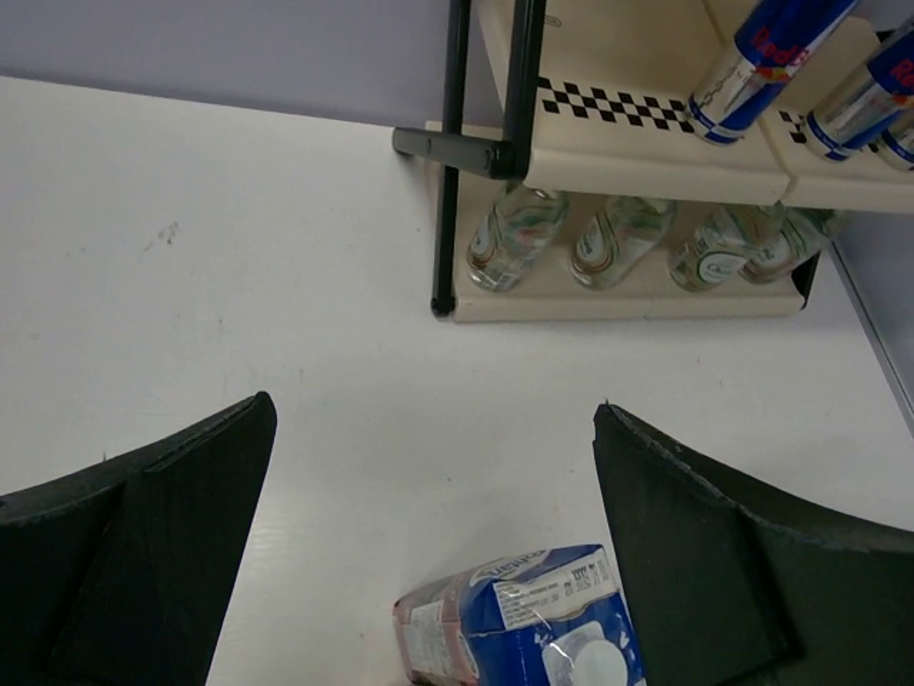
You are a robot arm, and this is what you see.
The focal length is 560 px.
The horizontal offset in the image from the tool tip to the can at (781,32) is 21.6 centimeters right.
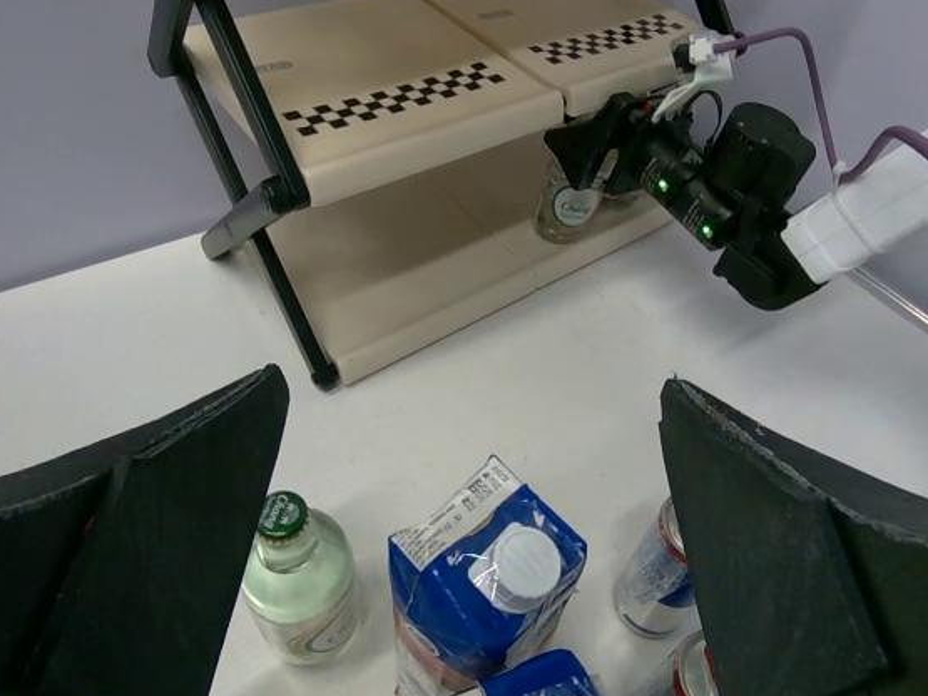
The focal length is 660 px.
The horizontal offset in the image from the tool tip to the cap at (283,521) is 10.4 centimeters left.
